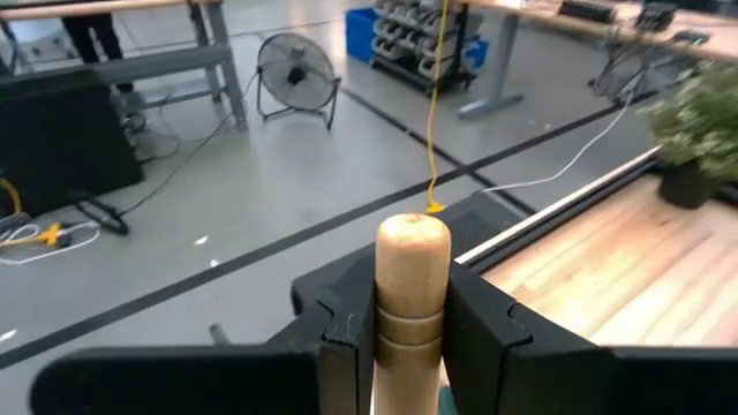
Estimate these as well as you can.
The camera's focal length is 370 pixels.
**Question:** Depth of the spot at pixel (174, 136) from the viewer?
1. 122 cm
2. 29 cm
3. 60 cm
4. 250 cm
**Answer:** 4.

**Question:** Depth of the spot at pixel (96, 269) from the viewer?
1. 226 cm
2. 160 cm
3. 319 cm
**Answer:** 2.

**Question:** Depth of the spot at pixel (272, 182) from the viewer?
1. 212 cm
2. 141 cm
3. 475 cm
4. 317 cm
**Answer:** 1.

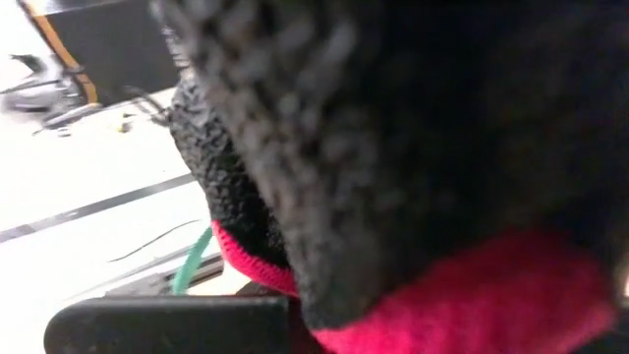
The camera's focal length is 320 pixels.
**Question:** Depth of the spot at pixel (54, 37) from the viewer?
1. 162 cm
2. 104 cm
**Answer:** 1.

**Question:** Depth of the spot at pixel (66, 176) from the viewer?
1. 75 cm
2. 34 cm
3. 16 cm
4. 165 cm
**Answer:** 4.

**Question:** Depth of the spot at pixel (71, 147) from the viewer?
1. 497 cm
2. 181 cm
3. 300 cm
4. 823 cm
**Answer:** 2.

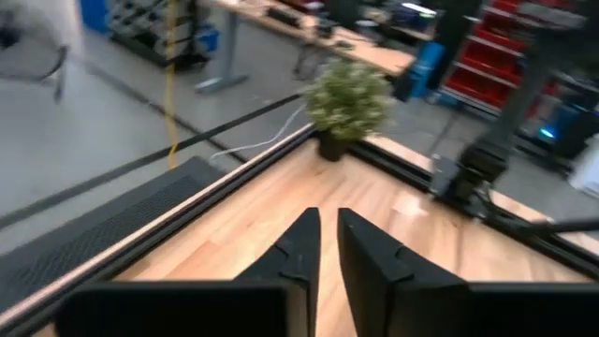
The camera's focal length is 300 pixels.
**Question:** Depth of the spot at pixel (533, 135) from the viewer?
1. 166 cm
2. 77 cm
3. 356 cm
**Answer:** 3.

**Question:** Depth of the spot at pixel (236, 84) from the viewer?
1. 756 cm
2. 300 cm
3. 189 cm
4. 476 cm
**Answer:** 2.

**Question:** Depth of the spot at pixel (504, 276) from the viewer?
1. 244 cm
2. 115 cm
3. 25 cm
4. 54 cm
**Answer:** 4.

